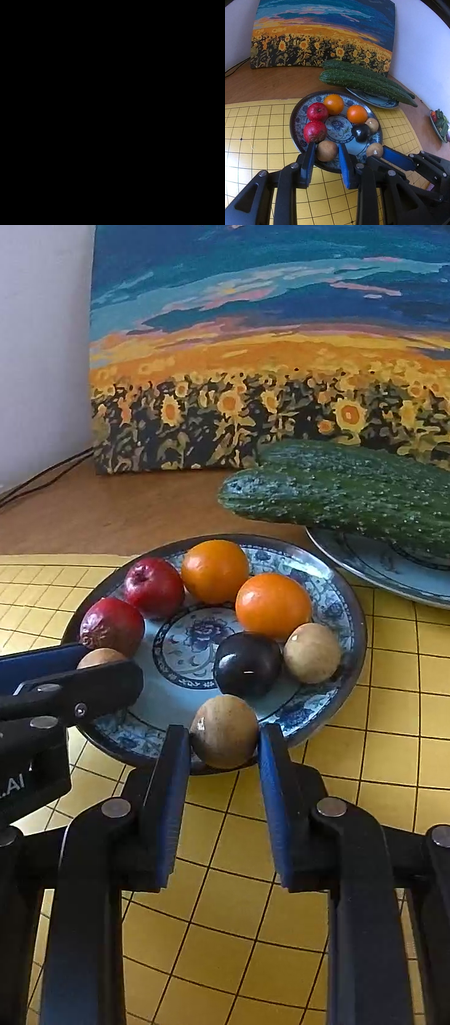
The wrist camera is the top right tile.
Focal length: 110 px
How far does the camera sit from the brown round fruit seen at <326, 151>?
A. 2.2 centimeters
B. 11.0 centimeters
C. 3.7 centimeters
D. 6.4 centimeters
B.
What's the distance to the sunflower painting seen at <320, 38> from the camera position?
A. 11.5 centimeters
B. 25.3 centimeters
B.
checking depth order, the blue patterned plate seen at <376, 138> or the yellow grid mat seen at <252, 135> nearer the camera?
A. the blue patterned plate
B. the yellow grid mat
B.
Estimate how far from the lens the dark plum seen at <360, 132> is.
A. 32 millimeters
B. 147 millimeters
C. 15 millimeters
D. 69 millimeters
B.
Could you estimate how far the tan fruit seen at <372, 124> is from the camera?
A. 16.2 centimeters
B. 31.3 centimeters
A.
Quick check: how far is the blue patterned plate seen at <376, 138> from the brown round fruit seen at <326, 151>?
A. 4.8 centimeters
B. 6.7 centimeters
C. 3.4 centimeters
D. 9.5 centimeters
D.
